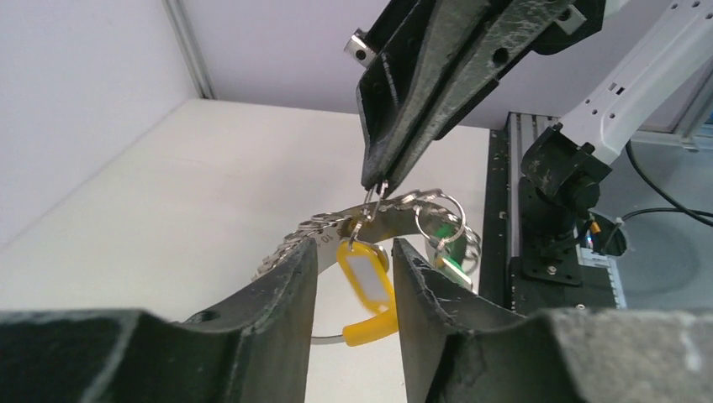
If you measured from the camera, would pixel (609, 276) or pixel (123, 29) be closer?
Pixel (609, 276)
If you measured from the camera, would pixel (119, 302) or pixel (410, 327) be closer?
Pixel (410, 327)
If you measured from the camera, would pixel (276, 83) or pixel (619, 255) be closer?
Pixel (619, 255)
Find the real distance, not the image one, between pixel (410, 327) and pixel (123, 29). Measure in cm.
~83.2 cm
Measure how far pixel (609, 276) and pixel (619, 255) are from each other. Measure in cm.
~4.5 cm
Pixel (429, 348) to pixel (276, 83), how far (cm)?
~86.4 cm
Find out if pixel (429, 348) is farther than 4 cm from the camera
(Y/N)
Y
